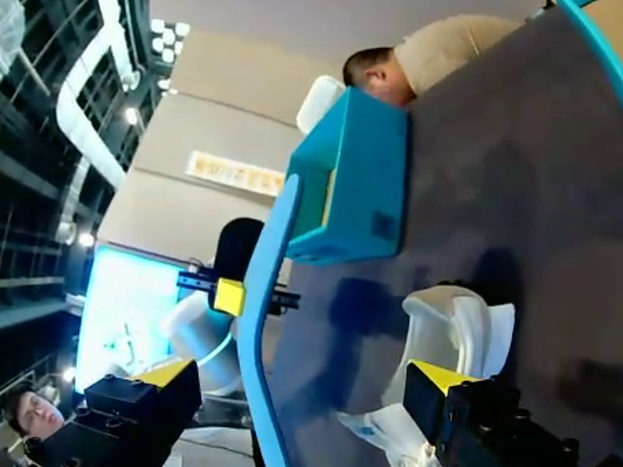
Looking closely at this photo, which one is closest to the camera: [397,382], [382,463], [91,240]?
[397,382]

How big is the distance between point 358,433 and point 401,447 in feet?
0.137

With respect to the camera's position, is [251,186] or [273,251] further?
[251,186]

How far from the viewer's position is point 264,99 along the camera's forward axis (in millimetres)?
2275

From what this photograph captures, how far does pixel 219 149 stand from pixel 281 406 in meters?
2.047

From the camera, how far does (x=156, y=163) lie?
203.5 centimetres

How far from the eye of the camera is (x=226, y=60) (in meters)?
1.918

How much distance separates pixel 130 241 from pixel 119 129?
5.056 m

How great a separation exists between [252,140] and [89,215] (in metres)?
5.111

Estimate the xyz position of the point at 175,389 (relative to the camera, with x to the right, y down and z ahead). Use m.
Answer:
(-0.047, 0.053, 0.080)

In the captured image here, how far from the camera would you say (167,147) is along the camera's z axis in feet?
6.852

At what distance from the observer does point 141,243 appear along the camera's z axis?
1.746m

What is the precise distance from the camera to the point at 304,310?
79.1 cm

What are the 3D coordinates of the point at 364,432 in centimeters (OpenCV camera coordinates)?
(4.6, 16.3, 19.5)

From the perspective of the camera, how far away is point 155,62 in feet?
16.361

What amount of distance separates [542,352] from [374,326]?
0.310m

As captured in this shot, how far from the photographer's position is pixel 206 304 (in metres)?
0.447

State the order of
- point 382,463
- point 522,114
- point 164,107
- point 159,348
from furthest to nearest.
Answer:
point 164,107, point 159,348, point 382,463, point 522,114

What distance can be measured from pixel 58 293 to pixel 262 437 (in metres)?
6.892

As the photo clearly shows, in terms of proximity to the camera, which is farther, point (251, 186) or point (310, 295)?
point (251, 186)

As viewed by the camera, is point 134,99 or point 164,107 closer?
point 164,107

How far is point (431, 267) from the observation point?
0.393m

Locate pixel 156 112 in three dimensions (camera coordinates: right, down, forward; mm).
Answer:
(-1321, -1079, 2093)
